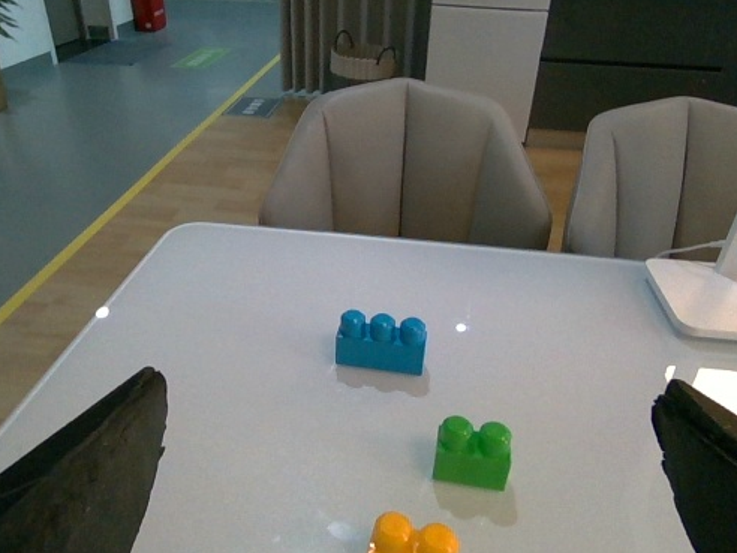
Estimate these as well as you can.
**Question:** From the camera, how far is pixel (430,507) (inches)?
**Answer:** 20.0

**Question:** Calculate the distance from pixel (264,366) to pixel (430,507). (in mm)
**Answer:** 244

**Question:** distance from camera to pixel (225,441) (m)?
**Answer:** 0.565

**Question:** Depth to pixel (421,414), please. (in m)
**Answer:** 0.602

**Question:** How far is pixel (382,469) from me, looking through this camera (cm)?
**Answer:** 54.0

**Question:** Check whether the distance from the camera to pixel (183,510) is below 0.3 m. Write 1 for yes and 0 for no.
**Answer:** 0

